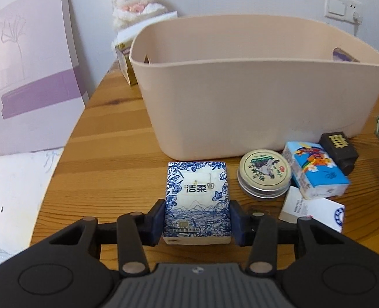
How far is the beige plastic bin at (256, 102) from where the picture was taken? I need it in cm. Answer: around 16.9 centimetres
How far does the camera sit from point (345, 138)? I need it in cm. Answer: around 19.8 centimetres
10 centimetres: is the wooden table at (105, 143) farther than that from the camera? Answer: yes
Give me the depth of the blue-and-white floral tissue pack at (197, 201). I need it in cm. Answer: around 14.6 centimetres
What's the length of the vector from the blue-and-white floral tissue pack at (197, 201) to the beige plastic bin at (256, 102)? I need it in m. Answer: around 0.093 metres
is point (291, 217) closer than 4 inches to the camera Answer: no
